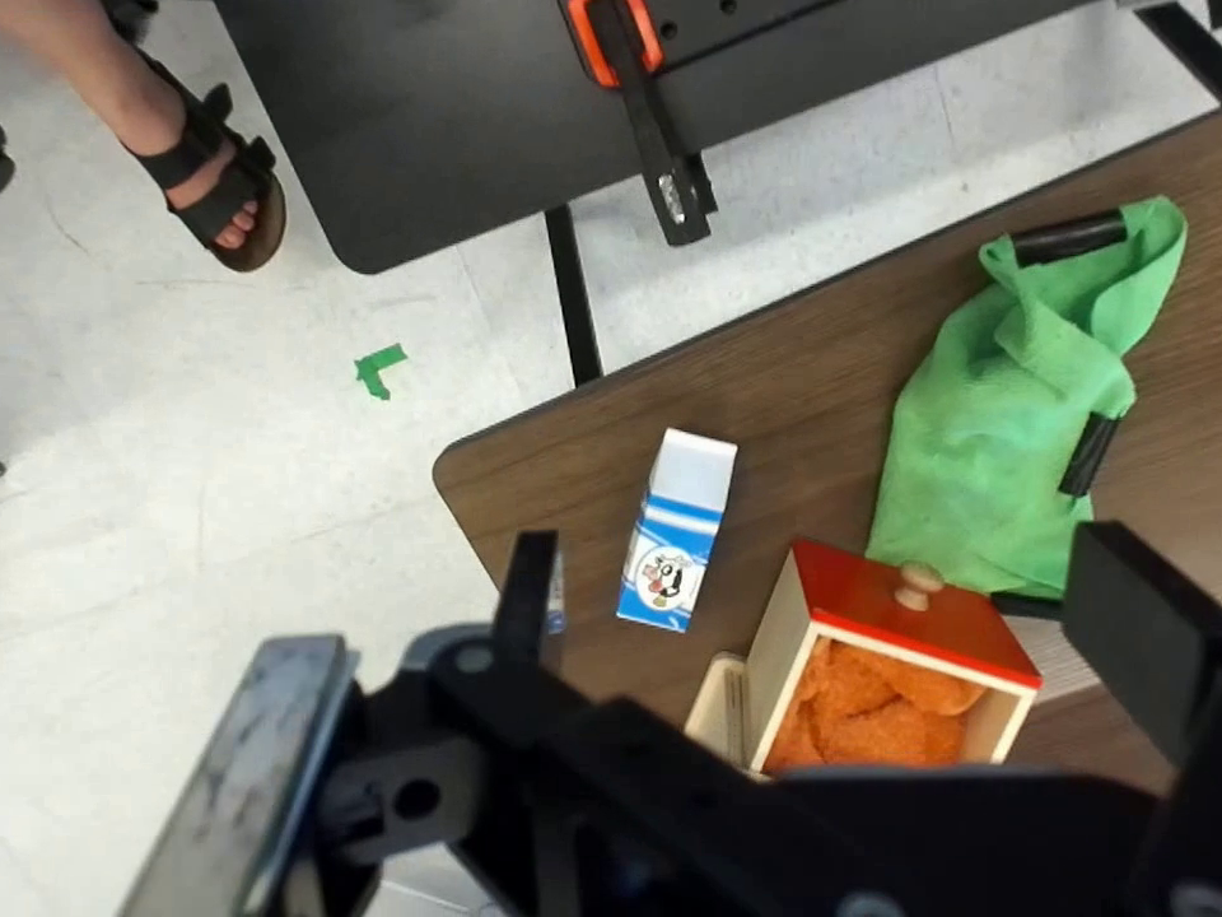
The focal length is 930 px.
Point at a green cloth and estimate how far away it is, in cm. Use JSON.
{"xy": [990, 422], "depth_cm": 45.4}
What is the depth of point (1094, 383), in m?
0.415
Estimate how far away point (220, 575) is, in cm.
146.2
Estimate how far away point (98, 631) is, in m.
1.523
